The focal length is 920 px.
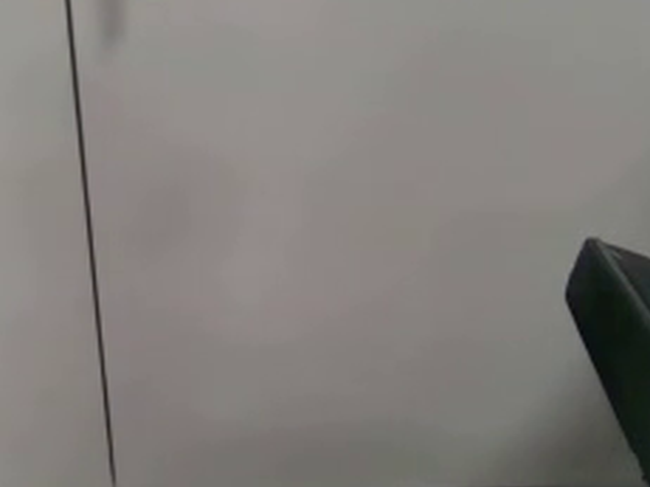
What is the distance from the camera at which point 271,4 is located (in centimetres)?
50.7

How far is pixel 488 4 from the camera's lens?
53.2cm

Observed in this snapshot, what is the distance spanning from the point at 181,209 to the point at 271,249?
7.0 cm

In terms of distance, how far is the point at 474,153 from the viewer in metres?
0.59

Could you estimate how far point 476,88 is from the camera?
565mm

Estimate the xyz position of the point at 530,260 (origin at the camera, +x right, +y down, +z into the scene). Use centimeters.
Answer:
(13.9, 1.3, 66.0)

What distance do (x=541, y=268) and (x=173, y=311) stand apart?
25.8 cm

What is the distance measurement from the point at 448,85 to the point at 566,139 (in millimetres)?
91

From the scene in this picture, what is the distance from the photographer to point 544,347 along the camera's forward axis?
0.72 metres

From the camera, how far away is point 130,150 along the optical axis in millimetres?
547

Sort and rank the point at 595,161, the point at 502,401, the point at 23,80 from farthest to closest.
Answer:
the point at 502,401 > the point at 595,161 > the point at 23,80

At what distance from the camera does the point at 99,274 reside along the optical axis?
1.972 ft

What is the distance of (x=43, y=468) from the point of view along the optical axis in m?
0.72

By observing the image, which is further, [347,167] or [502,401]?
[502,401]

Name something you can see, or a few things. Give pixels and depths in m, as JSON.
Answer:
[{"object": "cabinet doors", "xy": [83, 136], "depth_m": 0.535}]

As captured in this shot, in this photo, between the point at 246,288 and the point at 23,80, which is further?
the point at 246,288

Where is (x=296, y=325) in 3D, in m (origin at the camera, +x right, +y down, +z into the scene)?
(-0.022, 0.059, 0.663)

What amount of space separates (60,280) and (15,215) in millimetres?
61
